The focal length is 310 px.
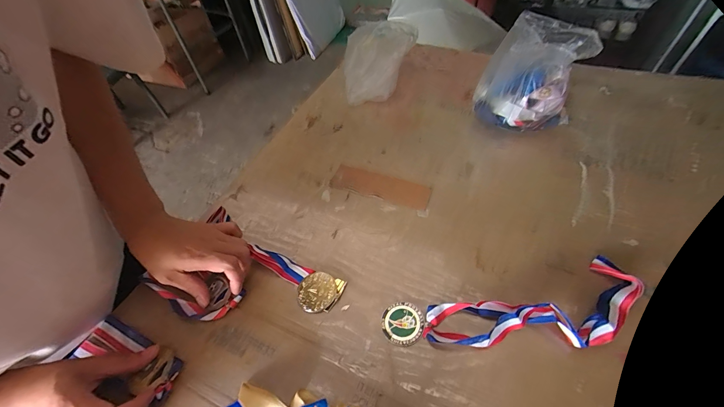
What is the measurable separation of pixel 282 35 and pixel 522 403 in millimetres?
2561

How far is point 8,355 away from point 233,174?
156.2cm

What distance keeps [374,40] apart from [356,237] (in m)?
0.438

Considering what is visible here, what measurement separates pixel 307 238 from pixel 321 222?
0.107 feet

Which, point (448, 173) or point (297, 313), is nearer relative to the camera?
point (297, 313)

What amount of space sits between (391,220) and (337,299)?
14.2 cm

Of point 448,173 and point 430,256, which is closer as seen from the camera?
point 430,256

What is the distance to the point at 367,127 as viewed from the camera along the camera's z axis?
22.78 inches

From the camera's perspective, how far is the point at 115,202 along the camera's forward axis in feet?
1.165

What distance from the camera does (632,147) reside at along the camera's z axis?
49.3 cm

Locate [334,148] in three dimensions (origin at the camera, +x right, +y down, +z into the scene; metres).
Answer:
(-0.049, -0.100, 0.559)

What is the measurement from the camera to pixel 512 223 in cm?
42.7

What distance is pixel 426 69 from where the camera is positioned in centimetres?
72.4

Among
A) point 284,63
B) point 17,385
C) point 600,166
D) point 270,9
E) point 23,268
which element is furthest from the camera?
point 284,63

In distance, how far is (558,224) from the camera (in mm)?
421

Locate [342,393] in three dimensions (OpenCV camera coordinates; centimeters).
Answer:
(-2.0, 19.6, 31.9)

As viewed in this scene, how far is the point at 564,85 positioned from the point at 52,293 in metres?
0.663

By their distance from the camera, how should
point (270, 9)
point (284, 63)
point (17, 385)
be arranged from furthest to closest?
point (284, 63) > point (270, 9) > point (17, 385)

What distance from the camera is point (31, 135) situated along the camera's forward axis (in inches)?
8.18

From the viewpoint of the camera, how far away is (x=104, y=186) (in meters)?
0.350

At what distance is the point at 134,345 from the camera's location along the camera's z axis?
0.367 metres

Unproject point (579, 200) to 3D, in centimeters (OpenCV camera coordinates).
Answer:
(31.4, -0.5, 44.5)

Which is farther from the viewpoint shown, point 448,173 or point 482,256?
point 448,173
